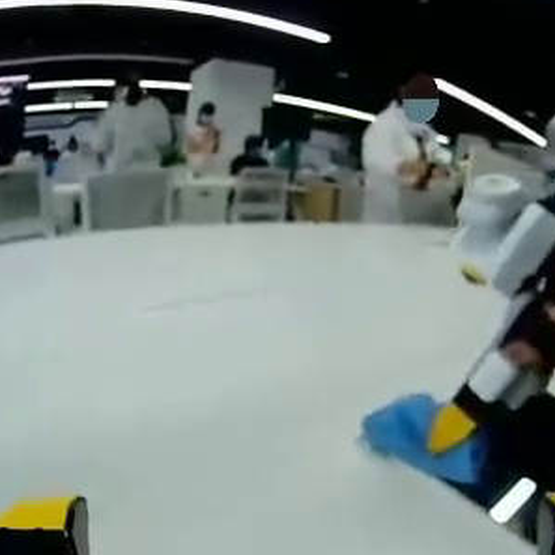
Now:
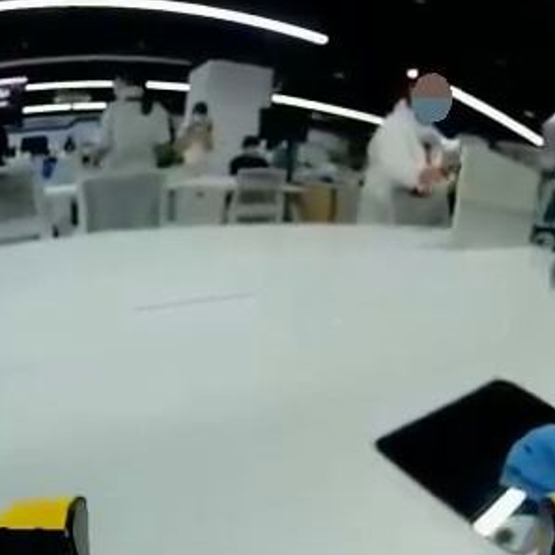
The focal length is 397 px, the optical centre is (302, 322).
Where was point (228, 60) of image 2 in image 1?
[230, 59]
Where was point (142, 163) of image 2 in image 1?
[146, 162]
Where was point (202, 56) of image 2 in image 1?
[205, 56]
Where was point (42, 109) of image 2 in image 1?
[43, 108]
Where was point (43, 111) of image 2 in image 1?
[45, 109]
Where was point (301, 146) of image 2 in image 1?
[303, 146]
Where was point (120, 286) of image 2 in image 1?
[125, 283]
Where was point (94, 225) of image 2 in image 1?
[97, 223]
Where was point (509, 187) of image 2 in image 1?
hidden
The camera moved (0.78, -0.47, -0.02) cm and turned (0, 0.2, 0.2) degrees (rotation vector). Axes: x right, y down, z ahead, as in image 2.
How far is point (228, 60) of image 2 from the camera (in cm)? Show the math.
Match in image 1: (230, 59)
Lens distortion: too large to triangulate
Estimated depth ≈ 418.1 cm
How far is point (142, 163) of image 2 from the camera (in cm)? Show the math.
Match in image 1: (146, 162)
Lens distortion: too large to triangulate
Estimated depth ≈ 224.1 cm
